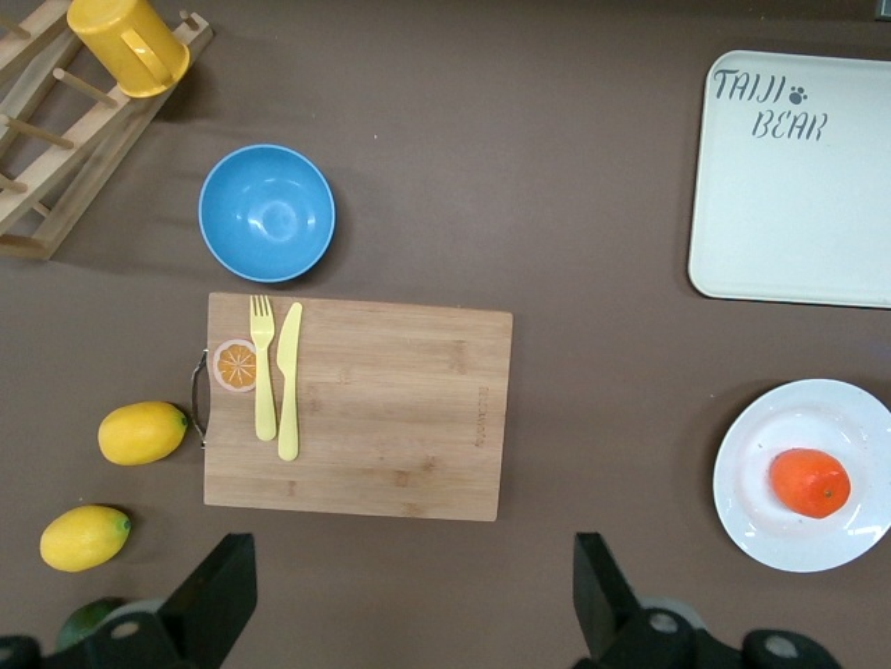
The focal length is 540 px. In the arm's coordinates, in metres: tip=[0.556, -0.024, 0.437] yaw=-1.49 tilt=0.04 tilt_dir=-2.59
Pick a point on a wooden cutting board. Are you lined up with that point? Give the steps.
Wooden cutting board: at (400, 382)
Spot straight below the gripper: (433, 348)
Offset right in the picture ≈ -0.037 m
Offset up in the picture ≈ -0.036 m
Picture right, in the arm's axes = (cos(yaw), sin(yaw)) = (cos(-1.49), sin(-1.49)) = (0.081, -0.997)
Picture up, in the arm's axes = (-sin(yaw), cos(yaw)) = (0.997, 0.081)
Move = offset right × picture right + offset up × picture up = -0.037 × (0.081, -0.997) + (-0.036) × (0.997, 0.081) = (-0.039, 0.034) m
Goal = tip + move = (0.556, -0.024) + (-0.039, 0.034) = (0.517, 0.010) m
Length of the move = √((-0.039)² + 0.034²) = 0.052 m
Lined up (within 0.02 m)? 0.052 ≥ 0.02, so no
